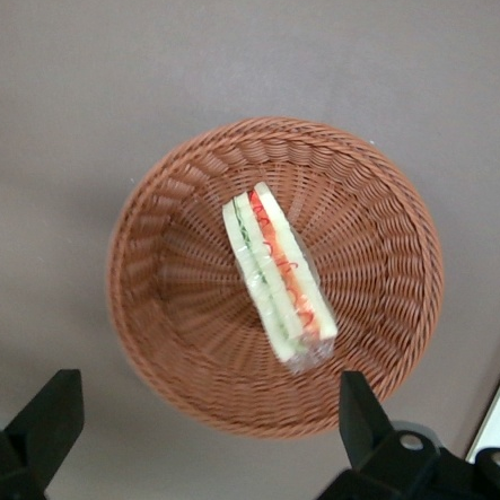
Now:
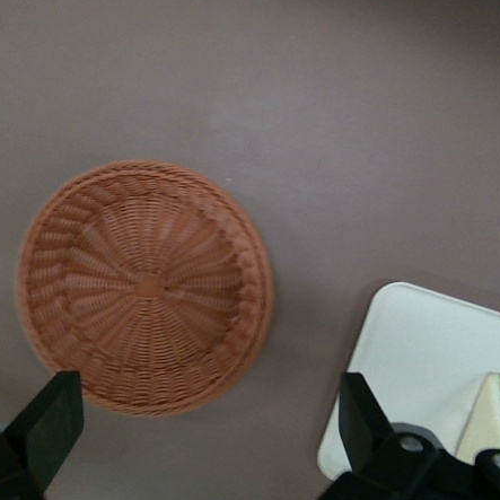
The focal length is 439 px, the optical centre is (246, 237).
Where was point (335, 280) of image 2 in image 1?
[498, 267]
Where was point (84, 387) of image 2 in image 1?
[193, 406]
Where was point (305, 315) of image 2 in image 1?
[458, 309]
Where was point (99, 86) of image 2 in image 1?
[200, 15]
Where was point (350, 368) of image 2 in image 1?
out of view
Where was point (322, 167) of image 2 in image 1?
[493, 124]
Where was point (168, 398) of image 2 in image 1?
[300, 417]
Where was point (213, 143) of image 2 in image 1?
[353, 94]
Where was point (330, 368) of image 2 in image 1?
[483, 371]
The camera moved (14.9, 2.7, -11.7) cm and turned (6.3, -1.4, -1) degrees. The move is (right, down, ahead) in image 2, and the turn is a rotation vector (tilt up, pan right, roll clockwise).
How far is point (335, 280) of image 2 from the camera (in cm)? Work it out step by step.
In image 1: (498, 267)
Lens distortion: small
Corrected for the turn = (498, 267) rotated by (-6.3, 1.4, 1) degrees = (515, 322)
Shift in x = 515 - 335 = 180 px
Pixels from centre = 515 - 246 = 269 px
Depth = (focal length * move right - pixels from centre * move ahead) / shift = (439 * 14.9 - 269 * (-11.7)) / 180 = (6541.1 - (-3147.3)) / 180 = 9688.4 / 180 = 53.8 cm
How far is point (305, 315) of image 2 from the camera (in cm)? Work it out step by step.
In image 1: (458, 309)
Lens distortion: small
Corrected for the turn = (458, 309) rotated by (-6.3, 1.4, 1) degrees = (475, 365)
Shift in x = 475 - 305 = 170 px
Pixels from centre = 475 - 246 = 229 px
Depth = (focal length * move right - pixels from centre * move ahead) / shift = (439 * 14.9 - 229 * (-11.7)) / 170 = (6541.1 - (-2679.3)) / 170 = 9220.4 / 170 = 54.2 cm
